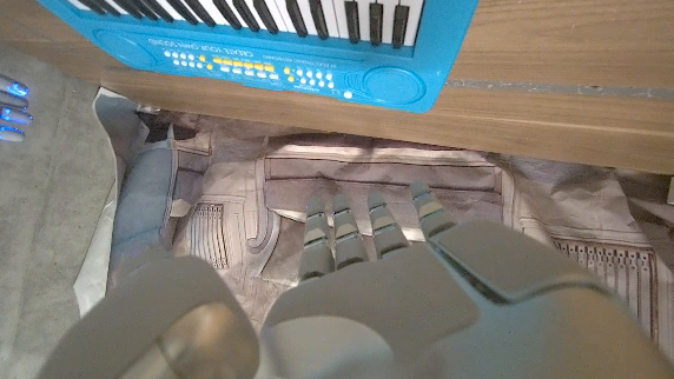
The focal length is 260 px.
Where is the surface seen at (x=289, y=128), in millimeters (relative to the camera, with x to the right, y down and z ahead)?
(-128, -146, 701)

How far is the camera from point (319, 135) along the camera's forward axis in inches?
26.46

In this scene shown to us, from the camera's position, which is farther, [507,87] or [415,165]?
[415,165]

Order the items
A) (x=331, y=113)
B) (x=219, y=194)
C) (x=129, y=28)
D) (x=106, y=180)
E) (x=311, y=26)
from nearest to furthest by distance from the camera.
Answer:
1. (x=311, y=26)
2. (x=129, y=28)
3. (x=331, y=113)
4. (x=219, y=194)
5. (x=106, y=180)

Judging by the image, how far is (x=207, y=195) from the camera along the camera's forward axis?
69.8 cm

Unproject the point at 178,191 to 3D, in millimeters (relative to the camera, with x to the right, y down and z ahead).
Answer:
(-502, 6, 817)

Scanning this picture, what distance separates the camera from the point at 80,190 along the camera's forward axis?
29.89 inches

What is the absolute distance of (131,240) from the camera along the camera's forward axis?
812mm

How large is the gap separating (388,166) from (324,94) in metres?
0.355

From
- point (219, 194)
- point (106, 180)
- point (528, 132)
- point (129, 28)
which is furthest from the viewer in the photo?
point (106, 180)

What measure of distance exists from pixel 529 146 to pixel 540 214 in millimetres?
135

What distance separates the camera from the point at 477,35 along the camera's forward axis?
24.7cm

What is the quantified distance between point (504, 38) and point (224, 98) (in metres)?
0.546

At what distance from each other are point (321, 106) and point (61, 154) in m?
0.760

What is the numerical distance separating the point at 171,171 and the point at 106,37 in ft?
1.870

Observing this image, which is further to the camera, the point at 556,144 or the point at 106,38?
the point at 556,144

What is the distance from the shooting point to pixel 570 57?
24.7cm

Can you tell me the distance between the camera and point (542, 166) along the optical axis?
54.3cm

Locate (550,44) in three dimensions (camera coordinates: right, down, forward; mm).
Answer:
(183, -114, 238)

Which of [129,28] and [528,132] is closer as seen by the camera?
[129,28]

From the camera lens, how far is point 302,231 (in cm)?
68.0

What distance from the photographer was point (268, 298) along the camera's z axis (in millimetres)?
655

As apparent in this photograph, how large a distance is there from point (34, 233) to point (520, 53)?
110.0cm
